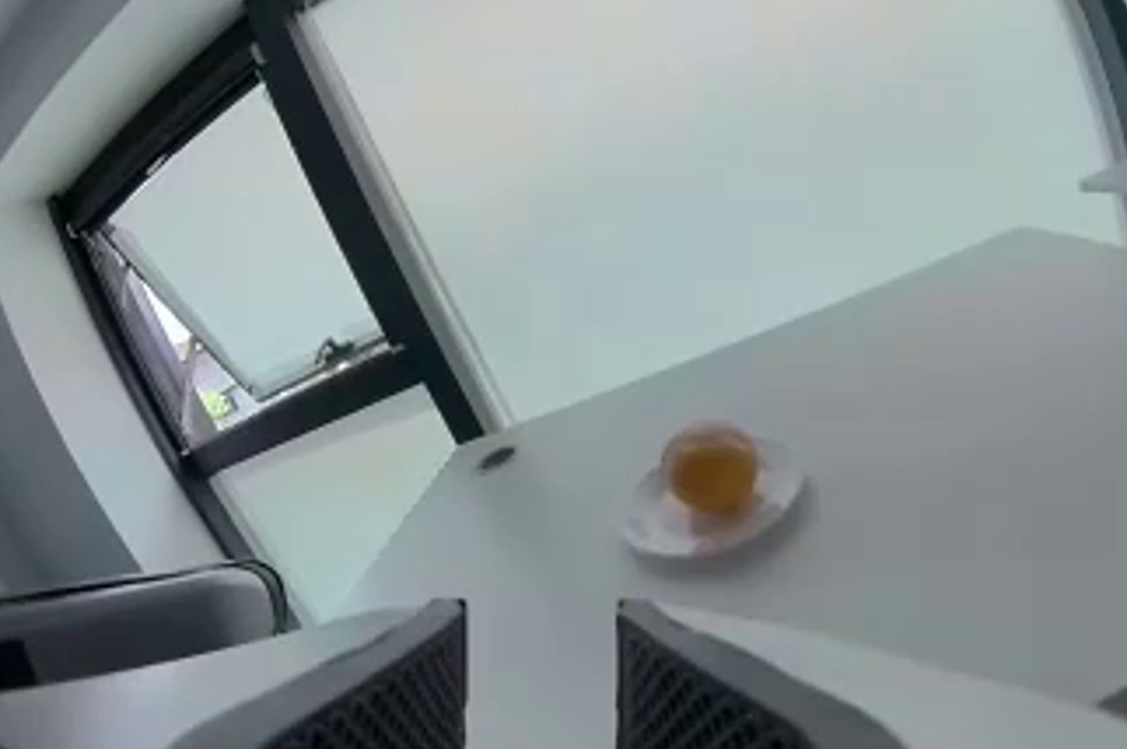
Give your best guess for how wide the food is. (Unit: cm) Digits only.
6.4

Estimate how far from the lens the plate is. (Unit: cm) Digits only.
38.2

